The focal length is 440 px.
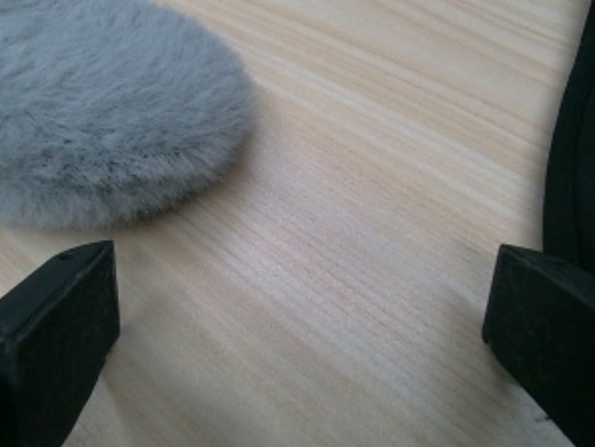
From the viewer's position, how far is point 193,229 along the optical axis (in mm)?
114

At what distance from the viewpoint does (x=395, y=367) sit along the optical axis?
10.2 cm

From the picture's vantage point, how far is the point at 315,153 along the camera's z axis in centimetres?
12.8

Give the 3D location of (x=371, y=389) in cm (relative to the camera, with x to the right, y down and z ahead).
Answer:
(1.6, 3.7, 9.9)

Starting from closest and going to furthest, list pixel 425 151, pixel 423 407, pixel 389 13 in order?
1. pixel 423 407
2. pixel 425 151
3. pixel 389 13

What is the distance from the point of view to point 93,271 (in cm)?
7.2

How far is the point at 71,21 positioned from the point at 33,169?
0.043m

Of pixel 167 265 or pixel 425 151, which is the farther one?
pixel 425 151

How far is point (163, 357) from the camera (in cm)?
9.8

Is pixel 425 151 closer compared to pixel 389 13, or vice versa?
pixel 425 151

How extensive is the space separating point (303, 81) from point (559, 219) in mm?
84

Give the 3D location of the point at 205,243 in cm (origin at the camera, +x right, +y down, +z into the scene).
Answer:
(-2.4, 0.5, 11.2)

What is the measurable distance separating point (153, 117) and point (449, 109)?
0.093 meters

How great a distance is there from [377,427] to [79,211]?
0.262 ft

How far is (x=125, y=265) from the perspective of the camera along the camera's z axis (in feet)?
0.352

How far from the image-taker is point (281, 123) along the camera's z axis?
0.435 feet

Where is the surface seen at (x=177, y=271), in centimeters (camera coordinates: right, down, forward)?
(-3.1, 1.2, 10.8)

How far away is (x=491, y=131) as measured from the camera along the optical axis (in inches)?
5.42

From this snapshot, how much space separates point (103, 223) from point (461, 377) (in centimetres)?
8.8

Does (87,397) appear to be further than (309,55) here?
No

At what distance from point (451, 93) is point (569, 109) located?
1.37 inches

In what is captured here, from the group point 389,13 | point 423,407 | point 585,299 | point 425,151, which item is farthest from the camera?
point 389,13

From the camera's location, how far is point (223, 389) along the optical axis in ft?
0.315
